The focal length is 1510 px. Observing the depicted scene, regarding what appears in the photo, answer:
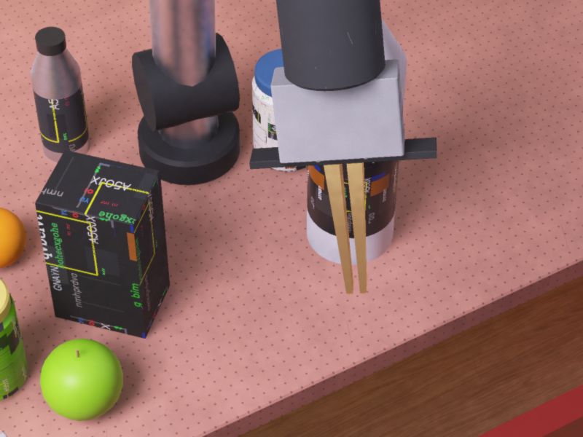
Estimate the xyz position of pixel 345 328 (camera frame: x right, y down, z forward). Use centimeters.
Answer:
(5.2, 10.6, 144.9)

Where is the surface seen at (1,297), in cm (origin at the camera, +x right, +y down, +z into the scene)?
(-25.5, 6.9, 132.2)

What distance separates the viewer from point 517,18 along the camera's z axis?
1.761 metres

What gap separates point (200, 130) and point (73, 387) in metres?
0.341

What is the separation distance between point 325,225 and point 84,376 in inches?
11.47

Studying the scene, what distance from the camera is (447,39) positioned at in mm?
1735

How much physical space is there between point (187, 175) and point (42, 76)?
0.588 feet

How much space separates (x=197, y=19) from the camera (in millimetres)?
1433

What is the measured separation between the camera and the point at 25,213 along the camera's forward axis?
1549 millimetres

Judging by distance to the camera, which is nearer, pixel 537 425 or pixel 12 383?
pixel 537 425

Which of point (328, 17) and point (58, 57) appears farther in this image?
point (58, 57)

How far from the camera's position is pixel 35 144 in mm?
1617

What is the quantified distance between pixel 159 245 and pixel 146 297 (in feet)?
0.167

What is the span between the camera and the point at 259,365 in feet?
4.656

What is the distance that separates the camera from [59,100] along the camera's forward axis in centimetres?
153.1

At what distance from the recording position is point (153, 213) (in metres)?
1.372

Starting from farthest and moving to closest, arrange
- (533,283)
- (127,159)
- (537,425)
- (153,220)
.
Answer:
(127,159) > (533,283) > (153,220) > (537,425)
